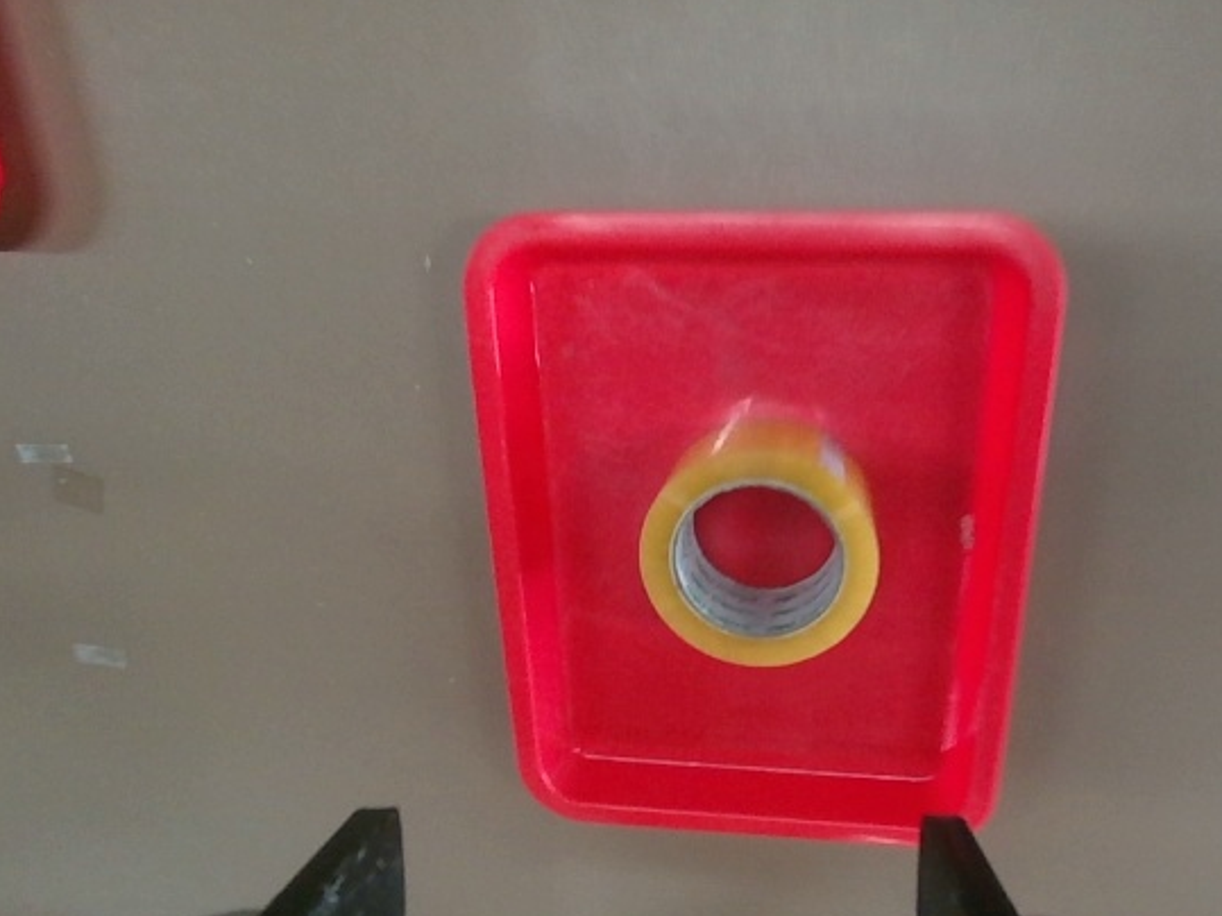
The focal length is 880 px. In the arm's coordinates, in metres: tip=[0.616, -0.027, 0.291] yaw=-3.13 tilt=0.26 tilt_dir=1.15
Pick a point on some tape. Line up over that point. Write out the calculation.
Tape: at (760, 563)
Spot straight below the gripper: (759, 458)
Gap right in the picture ≈ -0.002 m
Gap up in the picture ≈ -0.072 m
Picture right, in the arm's axes = (cos(yaw), sin(yaw)) = (cos(-3.13), sin(-3.13)) = (-1.000, -0.012)
Picture up, in the arm's axes = (-sin(yaw), cos(yaw)) = (0.012, -1.000)
Move = gap right × picture right + gap up × picture up = -0.002 × (-1.000, -0.012) + (-0.072) × (0.012, -1.000) = (0.001, 0.072) m
New position = tip + move = (0.616, -0.027) + (0.001, 0.072) = (0.617, 0.045) m
Length of the move = √(0.001² + 0.072²) = 0.072 m
Lined up before moving (within 0.02 m)? 0.072 ≥ 0.02, so no
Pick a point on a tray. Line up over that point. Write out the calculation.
Tray: at (1016, 422)
Spot straight below the gripper: (759, 458)
Gap right in the picture ≈ 0.117 m
Gap up in the picture ≈ 0.013 m
Picture right, in the arm's axes = (cos(yaw), sin(yaw)) = (cos(-3.13), sin(-3.13)) = (-1.000, -0.012)
Picture up, in the arm's axes = (-sin(yaw), cos(yaw)) = (0.012, -1.000)
Move = gap right × picture right + gap up × picture up = 0.117 × (-1.000, -0.012) + 0.013 × (0.012, -1.000) = (-0.117, -0.014) m
New position = tip + move = (0.616, -0.027) + (-0.117, -0.014) = (0.499, -0.041) m
Length of the move = √((-0.117)² + (-0.014)²) = 0.118 m
Lined up before moving (within 0.02 m)? 0.118 ≥ 0.02, so no
